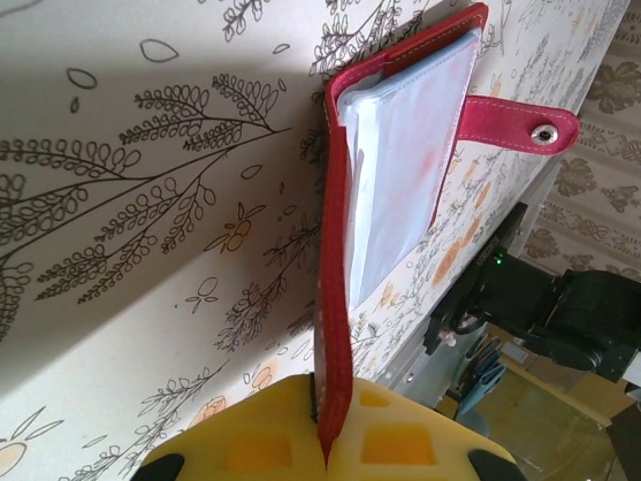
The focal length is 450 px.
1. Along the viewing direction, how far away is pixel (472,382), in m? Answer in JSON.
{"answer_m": 0.810}
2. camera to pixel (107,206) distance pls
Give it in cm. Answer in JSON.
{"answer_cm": 7.7}
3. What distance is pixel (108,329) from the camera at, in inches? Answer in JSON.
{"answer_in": 3.6}
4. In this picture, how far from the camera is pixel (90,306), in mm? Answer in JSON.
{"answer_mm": 84}
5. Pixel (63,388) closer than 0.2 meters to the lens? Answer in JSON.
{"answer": true}
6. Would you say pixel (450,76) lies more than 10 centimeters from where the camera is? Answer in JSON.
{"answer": true}
